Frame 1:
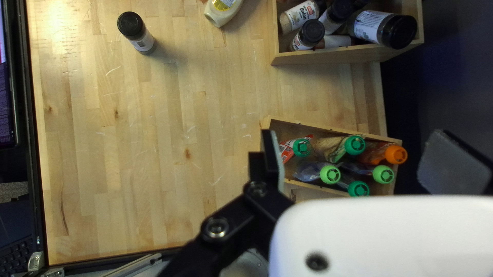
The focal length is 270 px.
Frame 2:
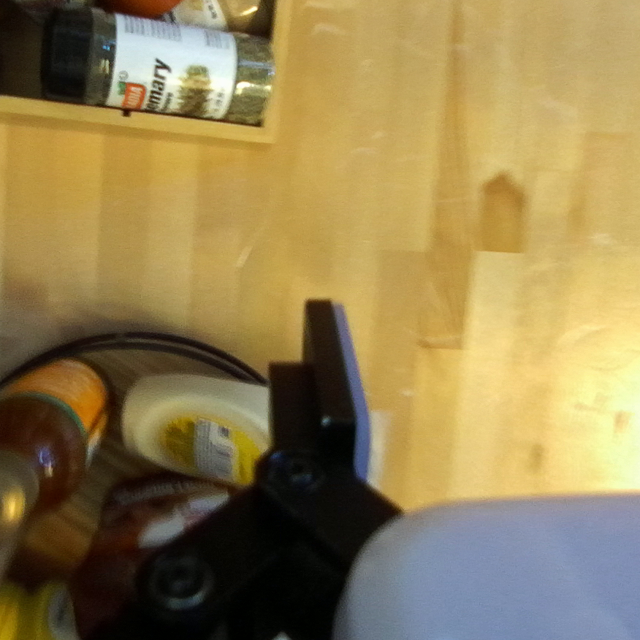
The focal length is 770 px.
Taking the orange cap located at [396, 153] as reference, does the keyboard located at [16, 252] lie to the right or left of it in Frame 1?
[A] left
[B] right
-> A
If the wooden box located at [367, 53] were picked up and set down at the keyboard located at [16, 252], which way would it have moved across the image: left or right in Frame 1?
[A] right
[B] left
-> B
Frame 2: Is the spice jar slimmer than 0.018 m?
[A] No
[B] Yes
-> A
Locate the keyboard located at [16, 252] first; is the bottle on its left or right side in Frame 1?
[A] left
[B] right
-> B
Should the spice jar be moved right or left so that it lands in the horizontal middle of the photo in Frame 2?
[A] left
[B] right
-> B
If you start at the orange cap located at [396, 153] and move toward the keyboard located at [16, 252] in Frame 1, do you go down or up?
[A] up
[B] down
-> B
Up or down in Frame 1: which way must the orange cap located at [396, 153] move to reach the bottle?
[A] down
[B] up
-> B
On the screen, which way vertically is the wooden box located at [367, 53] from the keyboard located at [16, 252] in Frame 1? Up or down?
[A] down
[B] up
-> B
